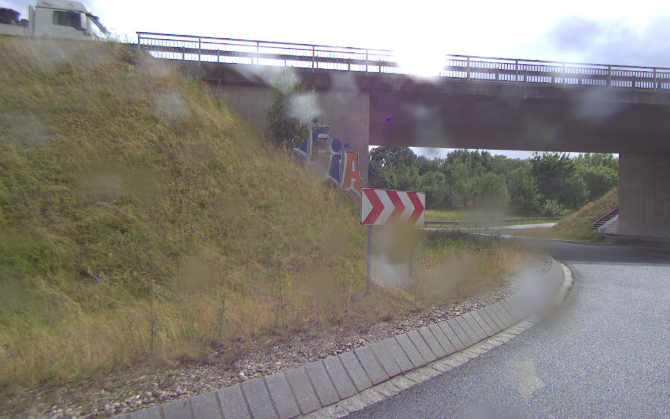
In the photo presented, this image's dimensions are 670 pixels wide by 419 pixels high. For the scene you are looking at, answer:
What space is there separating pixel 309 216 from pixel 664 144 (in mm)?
26531

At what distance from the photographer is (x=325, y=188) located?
12515 mm

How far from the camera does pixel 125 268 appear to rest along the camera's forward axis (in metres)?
6.27

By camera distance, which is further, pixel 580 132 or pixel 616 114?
pixel 580 132

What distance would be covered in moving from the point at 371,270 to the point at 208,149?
5078 mm

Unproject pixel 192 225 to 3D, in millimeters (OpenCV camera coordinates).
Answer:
(-2497, 277, 7306)

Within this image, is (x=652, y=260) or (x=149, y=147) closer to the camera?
(x=149, y=147)

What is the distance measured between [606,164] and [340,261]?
290ft

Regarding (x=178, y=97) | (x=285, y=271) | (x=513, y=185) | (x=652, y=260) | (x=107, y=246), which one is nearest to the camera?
(x=107, y=246)

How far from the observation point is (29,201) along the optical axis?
7.05 metres

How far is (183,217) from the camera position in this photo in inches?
309

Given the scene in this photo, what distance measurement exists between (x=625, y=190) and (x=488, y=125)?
1685cm

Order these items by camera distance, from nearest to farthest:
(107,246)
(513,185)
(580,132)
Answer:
(107,246), (580,132), (513,185)

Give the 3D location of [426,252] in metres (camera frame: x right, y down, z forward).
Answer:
(2.38, 1.08, 10.87)

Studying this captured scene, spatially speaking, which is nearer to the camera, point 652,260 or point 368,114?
point 652,260

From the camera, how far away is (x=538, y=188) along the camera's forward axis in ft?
250

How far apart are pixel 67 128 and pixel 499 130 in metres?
18.5

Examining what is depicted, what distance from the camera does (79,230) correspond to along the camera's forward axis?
268 inches

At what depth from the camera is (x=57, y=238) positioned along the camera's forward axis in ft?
21.2

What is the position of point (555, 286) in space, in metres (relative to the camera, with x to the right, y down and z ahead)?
(4.10, 1.38, 7.71)

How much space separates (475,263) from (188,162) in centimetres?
653

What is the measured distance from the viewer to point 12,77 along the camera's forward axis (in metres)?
10.9

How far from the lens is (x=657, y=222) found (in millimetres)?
26141
